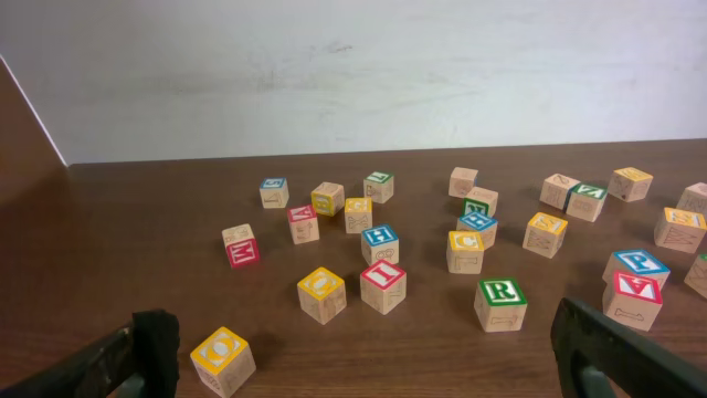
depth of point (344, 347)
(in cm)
29.1 cm or so.
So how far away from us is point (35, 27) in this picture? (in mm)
Somewhere near 557 mm.
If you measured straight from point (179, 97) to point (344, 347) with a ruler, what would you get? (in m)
My estimate is 0.518 m.
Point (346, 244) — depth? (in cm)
Roughly 40.9 cm.
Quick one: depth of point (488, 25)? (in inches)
The camera is 20.8 in from point (488, 25).
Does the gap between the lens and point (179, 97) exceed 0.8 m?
no
